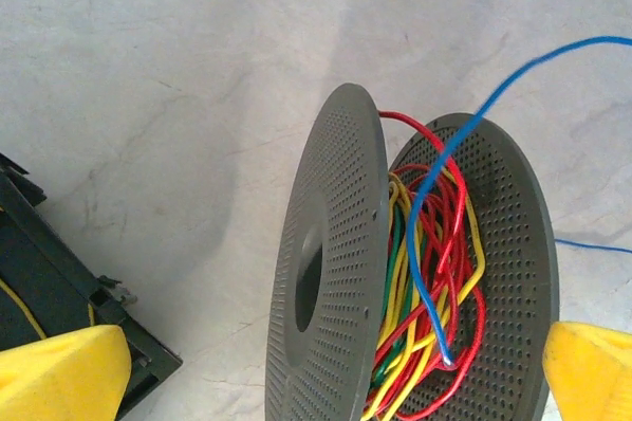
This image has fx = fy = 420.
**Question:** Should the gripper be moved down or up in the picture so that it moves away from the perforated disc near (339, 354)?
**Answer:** up

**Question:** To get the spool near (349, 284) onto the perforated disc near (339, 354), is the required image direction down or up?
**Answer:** down

